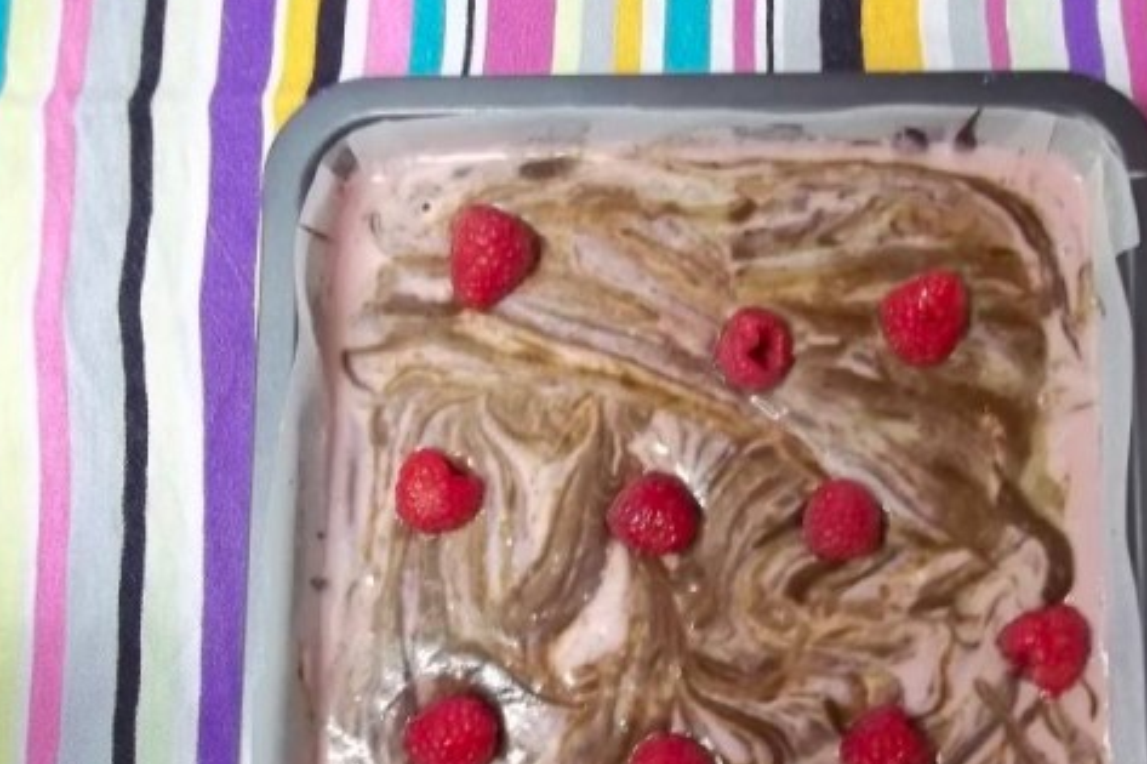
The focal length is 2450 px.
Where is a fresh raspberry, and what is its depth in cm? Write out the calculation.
Location: (488, 255)
Opposite edges: (476, 309), (500, 209)
Apparent size = sqrt((500 - 476)^2 + (309 - 209)^2) = 103 px
Actual size: about 2.6 cm
Distance from the camera = focal length * actual size / apparent size = 2450 * 2.6 / 103 = 61.8 cm
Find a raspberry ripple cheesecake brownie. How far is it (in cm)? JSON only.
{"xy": [711, 546], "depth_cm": 61.6}
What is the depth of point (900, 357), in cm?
61.8
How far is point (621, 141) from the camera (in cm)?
62.5
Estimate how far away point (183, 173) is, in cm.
64.8
